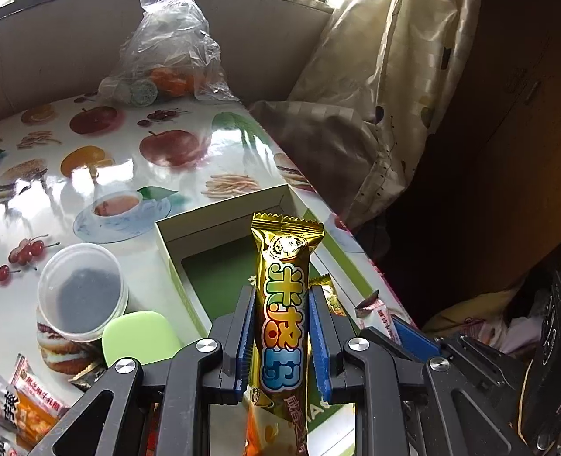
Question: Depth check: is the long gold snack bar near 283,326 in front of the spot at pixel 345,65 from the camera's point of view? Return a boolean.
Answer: true

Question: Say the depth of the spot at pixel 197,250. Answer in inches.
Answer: 9.6 in

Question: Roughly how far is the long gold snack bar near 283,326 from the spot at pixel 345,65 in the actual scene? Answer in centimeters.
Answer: 67.4 cm

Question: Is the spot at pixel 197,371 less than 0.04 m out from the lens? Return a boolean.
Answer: false

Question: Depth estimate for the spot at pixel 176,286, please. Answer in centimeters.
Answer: 21.3 cm

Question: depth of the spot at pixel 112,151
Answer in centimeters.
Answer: 29.2 cm

